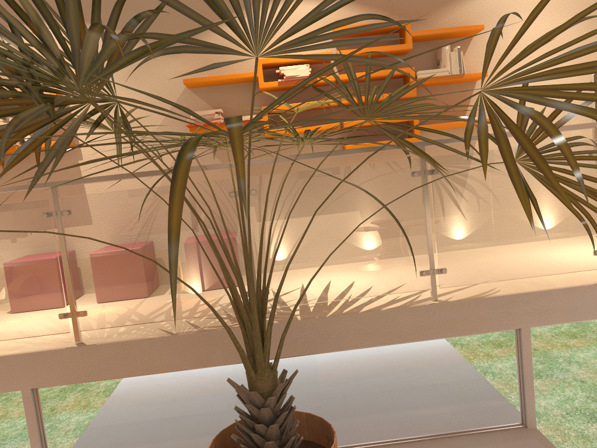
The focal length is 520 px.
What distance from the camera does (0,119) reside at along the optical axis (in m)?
3.89

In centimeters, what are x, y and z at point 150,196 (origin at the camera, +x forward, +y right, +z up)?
(277, -80, 15)

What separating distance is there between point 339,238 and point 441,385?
40.8 inches

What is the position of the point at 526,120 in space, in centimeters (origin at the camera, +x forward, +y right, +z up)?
(236, 104, 47)

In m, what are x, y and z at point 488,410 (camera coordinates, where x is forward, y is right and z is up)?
(2.99, 1.10, -1.08)

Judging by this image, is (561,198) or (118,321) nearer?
(561,198)

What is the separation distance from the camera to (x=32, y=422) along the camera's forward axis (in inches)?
111

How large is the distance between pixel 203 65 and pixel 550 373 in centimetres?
326

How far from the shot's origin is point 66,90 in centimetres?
177

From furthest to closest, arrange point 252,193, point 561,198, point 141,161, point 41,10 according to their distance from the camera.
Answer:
point 141,161 > point 252,193 > point 561,198 > point 41,10

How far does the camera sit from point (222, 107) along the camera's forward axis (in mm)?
4141

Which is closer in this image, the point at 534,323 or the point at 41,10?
the point at 41,10

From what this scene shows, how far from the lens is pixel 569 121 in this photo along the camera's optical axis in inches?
169

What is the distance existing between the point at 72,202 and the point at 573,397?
304 centimetres

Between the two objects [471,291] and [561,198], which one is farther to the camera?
[471,291]

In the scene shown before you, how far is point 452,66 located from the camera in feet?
13.0

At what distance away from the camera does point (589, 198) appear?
2.89m

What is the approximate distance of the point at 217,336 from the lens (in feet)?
9.29

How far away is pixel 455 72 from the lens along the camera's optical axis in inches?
156

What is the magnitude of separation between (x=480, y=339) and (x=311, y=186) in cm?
130

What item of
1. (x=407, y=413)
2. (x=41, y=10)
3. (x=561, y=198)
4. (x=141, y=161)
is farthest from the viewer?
(x=141, y=161)

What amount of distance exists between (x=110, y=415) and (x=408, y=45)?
3257mm

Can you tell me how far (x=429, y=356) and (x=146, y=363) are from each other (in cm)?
159
